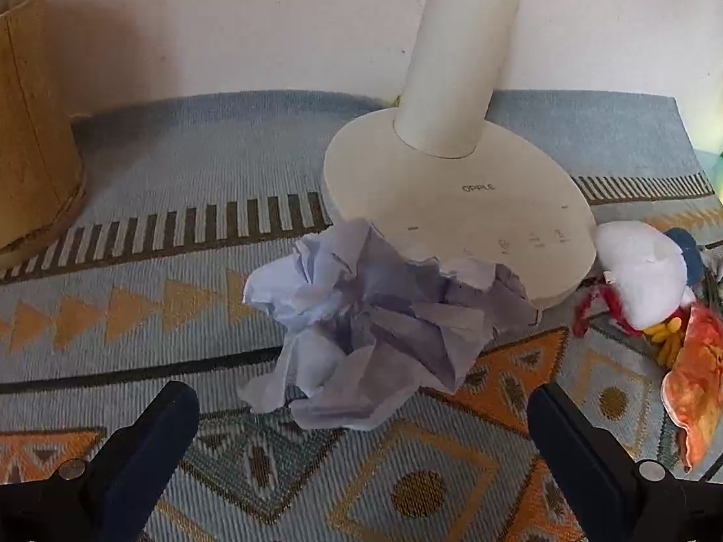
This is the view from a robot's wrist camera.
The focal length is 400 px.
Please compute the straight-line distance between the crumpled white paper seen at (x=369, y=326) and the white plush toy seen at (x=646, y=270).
5.7 inches
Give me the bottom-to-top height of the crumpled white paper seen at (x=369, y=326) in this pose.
2.5 inches
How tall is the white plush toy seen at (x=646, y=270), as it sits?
1.5 inches
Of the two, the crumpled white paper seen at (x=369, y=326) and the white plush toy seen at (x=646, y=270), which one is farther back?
the white plush toy
